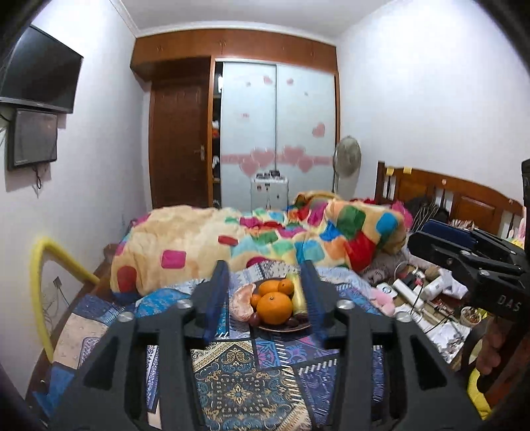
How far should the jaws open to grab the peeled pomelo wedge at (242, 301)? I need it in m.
0.040m
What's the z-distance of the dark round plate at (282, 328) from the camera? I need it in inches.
13.2in
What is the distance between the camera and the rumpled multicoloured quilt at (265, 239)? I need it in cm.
87.2cm
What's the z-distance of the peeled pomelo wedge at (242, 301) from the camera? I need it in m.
0.377m
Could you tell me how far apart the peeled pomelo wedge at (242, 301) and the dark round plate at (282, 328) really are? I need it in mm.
95mm
